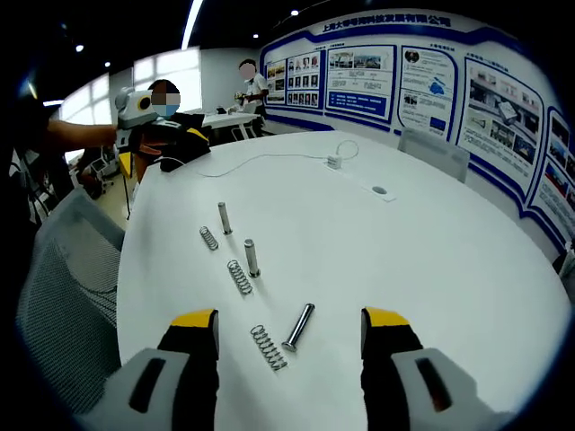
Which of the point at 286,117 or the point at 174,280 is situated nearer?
the point at 174,280

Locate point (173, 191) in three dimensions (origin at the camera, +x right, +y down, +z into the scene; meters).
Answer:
(-0.311, -0.081, 0.432)

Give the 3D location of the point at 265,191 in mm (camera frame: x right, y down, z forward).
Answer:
(-57, -69, 424)

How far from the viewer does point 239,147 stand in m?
0.745

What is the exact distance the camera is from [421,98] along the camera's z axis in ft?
4.265

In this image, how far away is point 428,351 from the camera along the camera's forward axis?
4.6 centimetres

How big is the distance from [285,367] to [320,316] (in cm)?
7.2

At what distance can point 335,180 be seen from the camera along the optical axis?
47.7 cm

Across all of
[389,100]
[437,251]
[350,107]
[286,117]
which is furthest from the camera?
[286,117]

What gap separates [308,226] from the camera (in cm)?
32.6

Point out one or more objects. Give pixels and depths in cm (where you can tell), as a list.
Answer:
- mesh chair (62,268)
- spring (267,347): 16.4 cm

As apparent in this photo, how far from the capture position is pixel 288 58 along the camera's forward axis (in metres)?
2.685

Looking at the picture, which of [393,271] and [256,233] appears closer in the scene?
[393,271]

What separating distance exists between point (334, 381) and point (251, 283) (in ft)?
0.511

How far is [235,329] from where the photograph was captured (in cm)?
17.8

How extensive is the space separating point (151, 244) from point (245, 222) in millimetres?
186

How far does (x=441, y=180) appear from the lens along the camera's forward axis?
0.567 meters

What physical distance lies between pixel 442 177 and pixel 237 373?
0.916m
